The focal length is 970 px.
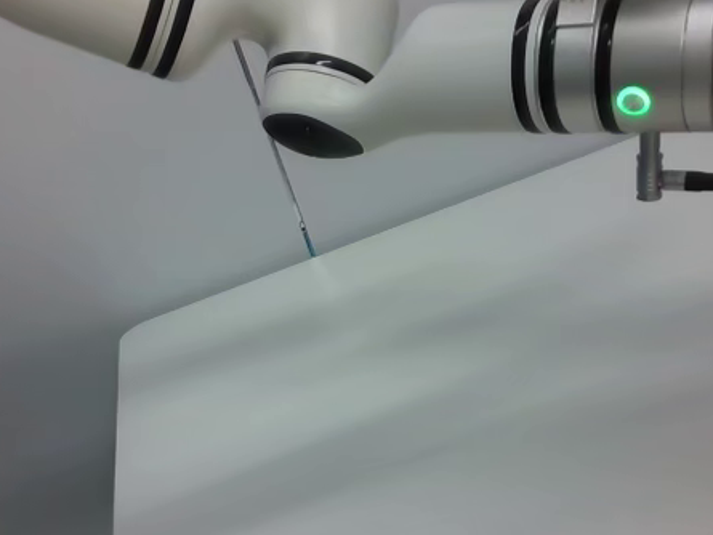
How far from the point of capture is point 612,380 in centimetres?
55.8

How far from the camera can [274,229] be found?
2.918 ft

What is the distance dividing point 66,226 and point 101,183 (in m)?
0.049

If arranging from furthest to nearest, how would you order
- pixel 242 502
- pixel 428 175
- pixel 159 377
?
pixel 428 175, pixel 159 377, pixel 242 502

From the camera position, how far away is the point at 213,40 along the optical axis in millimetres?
503

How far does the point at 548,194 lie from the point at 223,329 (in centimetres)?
30.9

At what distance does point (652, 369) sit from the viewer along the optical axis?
0.556m

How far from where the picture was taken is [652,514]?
444 millimetres

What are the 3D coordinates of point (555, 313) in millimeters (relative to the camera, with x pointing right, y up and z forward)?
(134, -31, 654)

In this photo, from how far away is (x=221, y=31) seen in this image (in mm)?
502

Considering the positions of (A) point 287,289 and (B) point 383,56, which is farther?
(A) point 287,289

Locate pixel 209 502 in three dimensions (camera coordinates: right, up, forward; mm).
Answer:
(-87, -139, 571)

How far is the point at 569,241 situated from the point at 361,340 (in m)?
0.185

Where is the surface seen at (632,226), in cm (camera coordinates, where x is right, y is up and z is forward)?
(21.1, 3.1, 74.5)

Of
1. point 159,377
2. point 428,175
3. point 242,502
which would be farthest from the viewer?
point 428,175

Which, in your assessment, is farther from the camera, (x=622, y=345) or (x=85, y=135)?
(x=85, y=135)

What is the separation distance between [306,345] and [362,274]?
0.116 metres

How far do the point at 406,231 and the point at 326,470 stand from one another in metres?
0.366

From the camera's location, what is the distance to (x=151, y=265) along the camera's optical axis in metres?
0.873

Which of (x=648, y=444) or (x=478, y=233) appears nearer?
(x=648, y=444)

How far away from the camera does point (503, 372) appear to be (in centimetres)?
60.3

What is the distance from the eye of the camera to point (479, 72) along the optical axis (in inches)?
17.91

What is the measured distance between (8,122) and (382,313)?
0.346 meters
